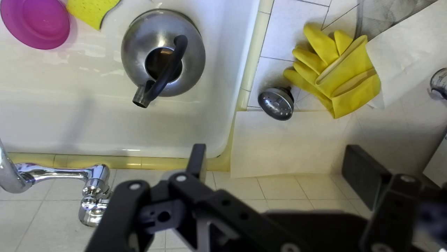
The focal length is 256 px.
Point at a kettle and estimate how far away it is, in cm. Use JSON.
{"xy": [157, 37], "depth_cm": 52.4}
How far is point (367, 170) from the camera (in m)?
0.133
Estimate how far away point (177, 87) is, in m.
0.576
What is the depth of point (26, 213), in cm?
45.6
